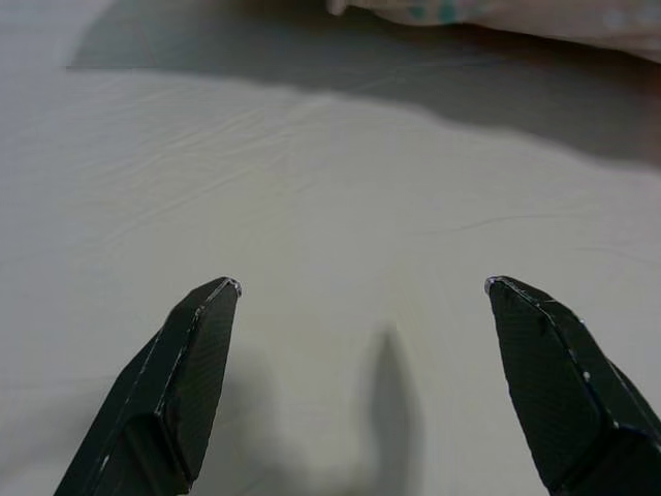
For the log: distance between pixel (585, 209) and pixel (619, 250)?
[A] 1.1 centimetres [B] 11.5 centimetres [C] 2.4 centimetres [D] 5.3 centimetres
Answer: [C]
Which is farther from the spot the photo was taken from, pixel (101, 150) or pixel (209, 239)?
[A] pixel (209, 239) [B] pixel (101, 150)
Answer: [B]
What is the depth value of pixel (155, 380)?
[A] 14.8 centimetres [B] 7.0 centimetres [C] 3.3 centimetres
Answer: [B]
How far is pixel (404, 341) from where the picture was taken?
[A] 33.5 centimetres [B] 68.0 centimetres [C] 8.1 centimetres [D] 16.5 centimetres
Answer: [D]
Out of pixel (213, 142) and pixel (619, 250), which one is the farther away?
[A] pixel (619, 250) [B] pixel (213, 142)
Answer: [B]
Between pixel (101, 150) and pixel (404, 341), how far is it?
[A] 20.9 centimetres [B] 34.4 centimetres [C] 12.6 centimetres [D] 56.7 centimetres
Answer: [A]
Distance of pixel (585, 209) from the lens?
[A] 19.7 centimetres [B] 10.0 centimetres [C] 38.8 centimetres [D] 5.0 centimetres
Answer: [A]
